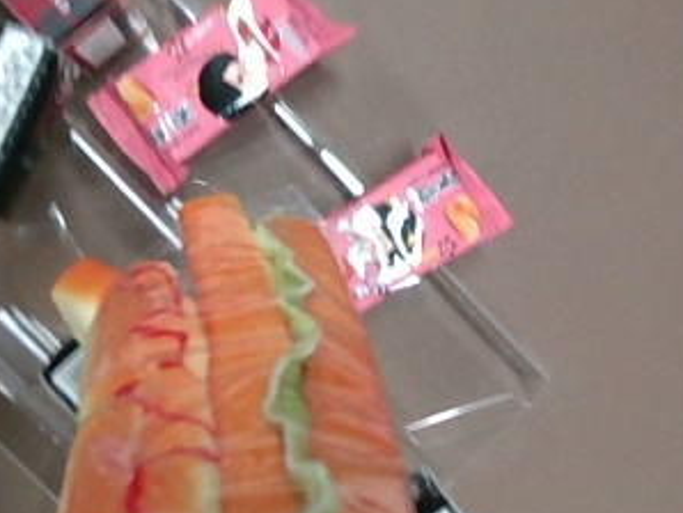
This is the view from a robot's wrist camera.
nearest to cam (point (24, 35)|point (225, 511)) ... Point (225, 511).
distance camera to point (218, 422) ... 4.2 inches.
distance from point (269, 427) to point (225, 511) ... 0.5 inches.
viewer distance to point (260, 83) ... 16.1 inches.
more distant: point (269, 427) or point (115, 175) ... Point (115, 175).
